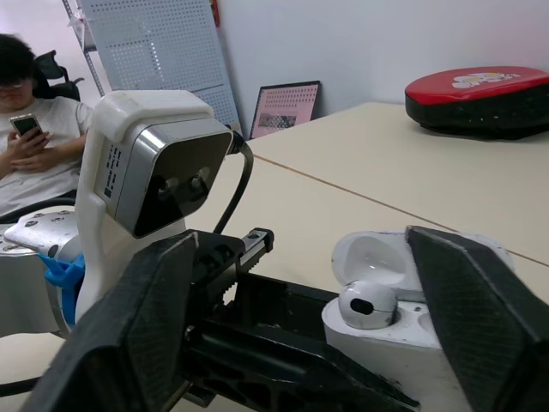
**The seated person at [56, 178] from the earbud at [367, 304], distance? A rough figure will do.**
1168 millimetres

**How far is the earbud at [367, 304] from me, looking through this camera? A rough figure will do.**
92 millimetres

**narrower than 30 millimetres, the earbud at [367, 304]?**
yes

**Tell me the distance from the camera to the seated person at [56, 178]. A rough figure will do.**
1015 millimetres

